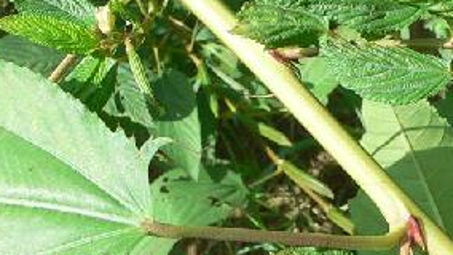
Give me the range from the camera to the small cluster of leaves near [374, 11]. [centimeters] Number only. 41.3
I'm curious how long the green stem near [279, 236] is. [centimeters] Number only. 6.5
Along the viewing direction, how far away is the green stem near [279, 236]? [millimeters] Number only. 370
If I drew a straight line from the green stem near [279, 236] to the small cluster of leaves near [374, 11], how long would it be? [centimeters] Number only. 7.6
